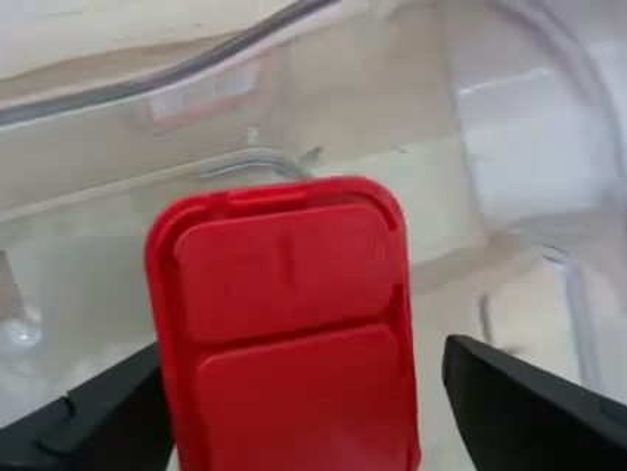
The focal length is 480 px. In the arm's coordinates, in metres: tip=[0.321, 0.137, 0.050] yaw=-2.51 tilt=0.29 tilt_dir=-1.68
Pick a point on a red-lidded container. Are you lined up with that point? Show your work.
Red-lidded container: at (283, 347)
Where the gripper would land: (319, 353)
Error right in the picture ≈ -0.014 m
Error up in the picture ≈ 0.009 m
Picture right, in the arm's axes = (cos(yaw), sin(yaw)) = (cos(-2.51), sin(-2.51)) = (-0.807, -0.590)
Picture up, in the arm's axes = (-sin(yaw), cos(yaw)) = (0.590, -0.807)
Move = error right × picture right + error up × picture up = -0.014 × (-0.807, -0.590) + 0.009 × (0.590, -0.807) = (0.017, 0.001) m
Target = tip + move = (0.321, 0.137) + (0.017, 0.001) = (0.338, 0.138) m
Length of the move = √(0.017² + 0.001²) = 0.017 m
Lined up (within 0.02 m)? 0.017 < 0.02, so yes
